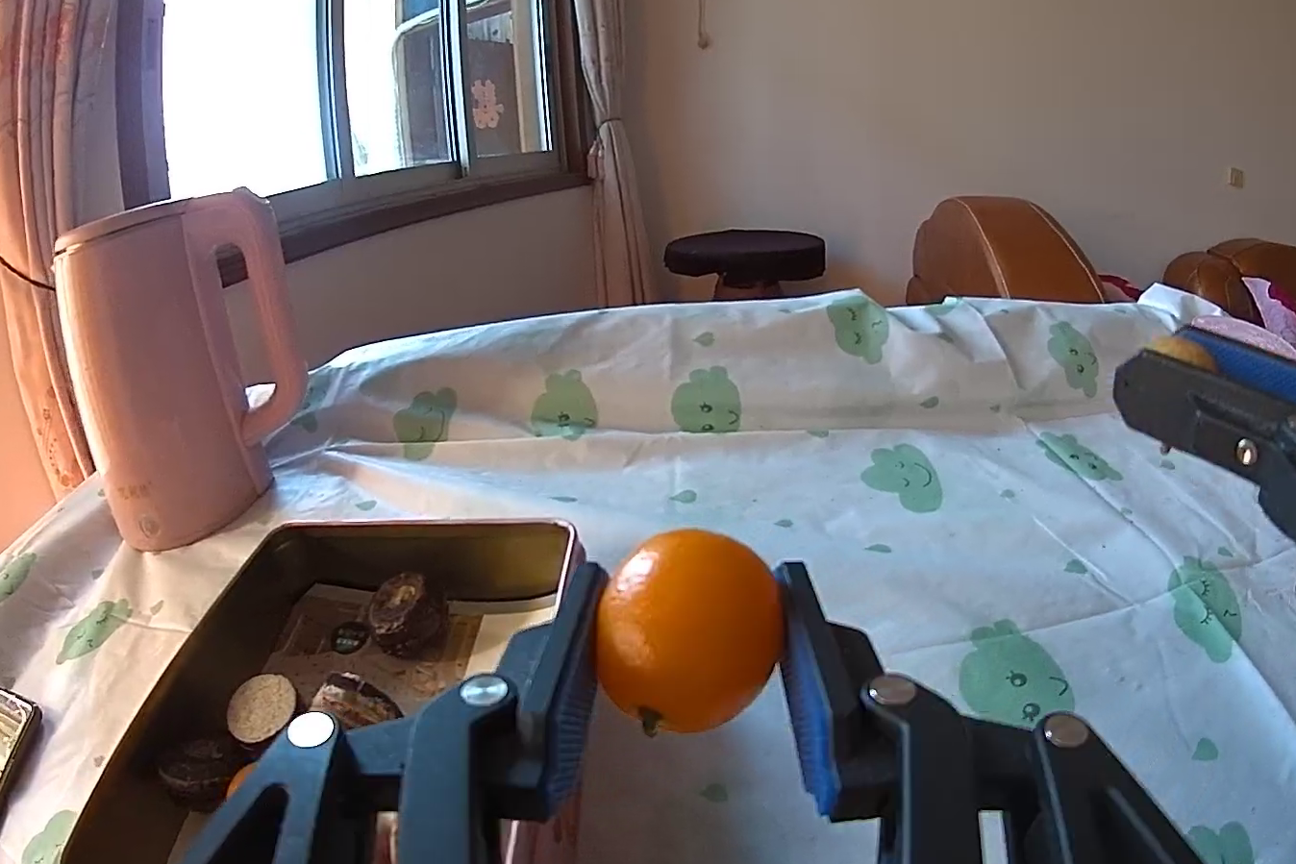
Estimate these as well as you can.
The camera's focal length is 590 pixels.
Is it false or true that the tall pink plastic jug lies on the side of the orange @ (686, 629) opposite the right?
True

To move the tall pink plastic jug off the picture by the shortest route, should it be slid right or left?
Left

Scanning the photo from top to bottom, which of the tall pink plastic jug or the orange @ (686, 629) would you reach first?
The tall pink plastic jug

